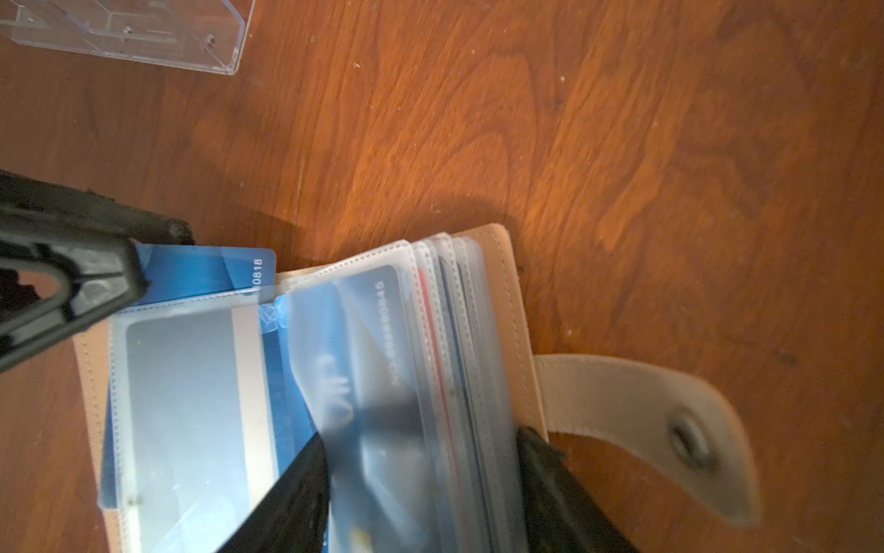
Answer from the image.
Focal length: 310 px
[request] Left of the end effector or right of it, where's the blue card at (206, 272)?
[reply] In this image, the blue card at (206, 272) sits on the gripper's left.
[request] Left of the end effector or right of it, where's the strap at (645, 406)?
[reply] In this image, the strap at (645, 406) sits on the gripper's right.
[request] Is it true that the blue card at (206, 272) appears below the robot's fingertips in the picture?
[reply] No.
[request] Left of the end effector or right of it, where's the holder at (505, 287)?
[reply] In this image, the holder at (505, 287) sits on the gripper's right.
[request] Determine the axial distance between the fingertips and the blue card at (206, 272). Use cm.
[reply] Along the tool axis, the blue card at (206, 272) sits beyond the tool tip by 2.9 cm.
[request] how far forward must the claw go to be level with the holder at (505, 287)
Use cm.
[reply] To be level with the holder at (505, 287), the gripper must still advance 2.1 cm.
